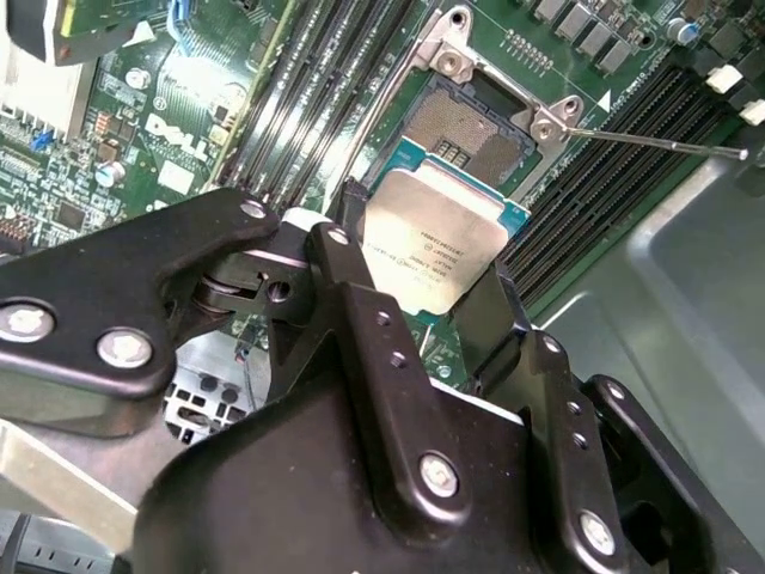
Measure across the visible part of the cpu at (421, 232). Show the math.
Real span ≈ 4.3 cm
Opposite edges: (368, 200), (484, 270)
Span in the image = √((484 − 368)² + (270 − 200)²) = 135 px
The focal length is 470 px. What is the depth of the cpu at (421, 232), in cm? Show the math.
Distance from the camera = focal length × real span ÷ span in the image = 470 × 4.3 ÷ 135 = 15.0 cm
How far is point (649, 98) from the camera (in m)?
0.179
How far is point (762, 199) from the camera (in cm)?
17.4
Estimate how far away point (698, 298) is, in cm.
17.6
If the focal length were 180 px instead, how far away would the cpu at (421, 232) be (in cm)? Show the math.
Distance from the camera = focal length × real span ÷ span in the image = 180 × 4.3 ÷ 135 = 5.7 cm
